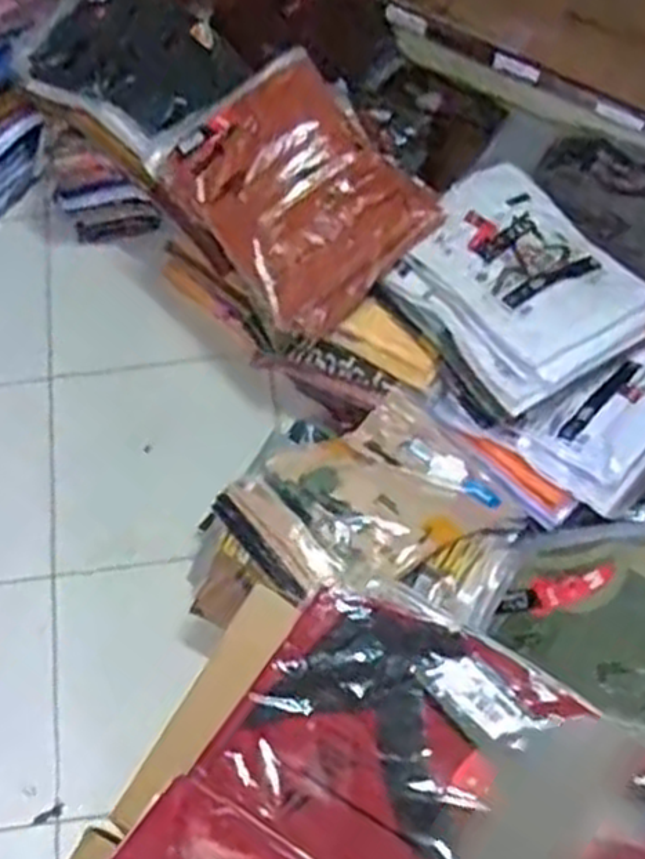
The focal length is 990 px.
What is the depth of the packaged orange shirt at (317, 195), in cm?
160.0
